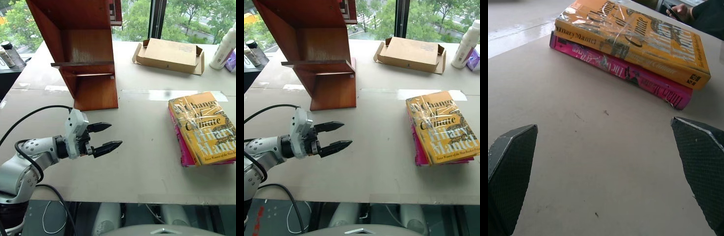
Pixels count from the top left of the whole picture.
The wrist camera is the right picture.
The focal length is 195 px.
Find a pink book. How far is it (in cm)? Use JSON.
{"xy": [626, 73], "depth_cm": 26.9}
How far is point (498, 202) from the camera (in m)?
0.062
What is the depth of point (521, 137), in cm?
8.1
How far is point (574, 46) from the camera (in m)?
0.274
